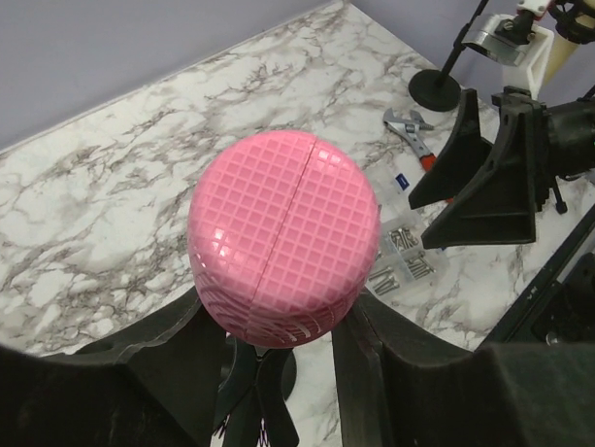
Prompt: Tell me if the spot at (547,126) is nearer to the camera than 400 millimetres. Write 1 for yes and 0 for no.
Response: 1

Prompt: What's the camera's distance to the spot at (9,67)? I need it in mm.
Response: 543 millimetres.

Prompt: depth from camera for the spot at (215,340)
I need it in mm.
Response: 119 millimetres.

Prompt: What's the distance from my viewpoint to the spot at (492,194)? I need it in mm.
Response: 284 millimetres.

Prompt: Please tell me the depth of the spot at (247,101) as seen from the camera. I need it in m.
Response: 0.72 metres.

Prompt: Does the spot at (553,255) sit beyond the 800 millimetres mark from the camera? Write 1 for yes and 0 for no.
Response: 0

